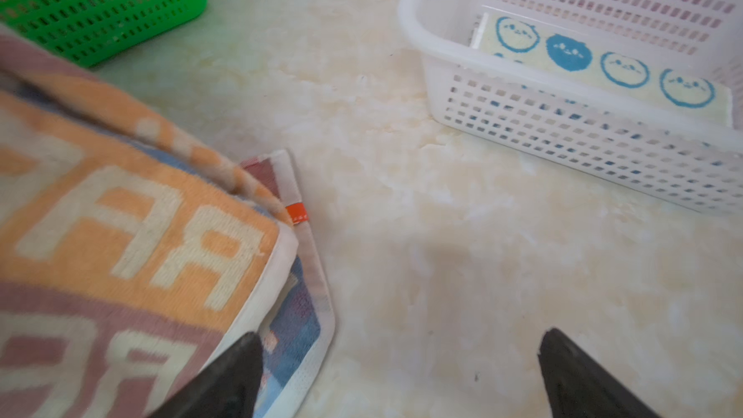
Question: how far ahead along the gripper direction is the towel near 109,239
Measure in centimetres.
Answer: Around 3.8 centimetres

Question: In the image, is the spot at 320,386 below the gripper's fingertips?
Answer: Yes

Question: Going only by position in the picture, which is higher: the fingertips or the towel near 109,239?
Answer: The towel near 109,239

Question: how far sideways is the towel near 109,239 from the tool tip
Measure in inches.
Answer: Left: 4.9 inches

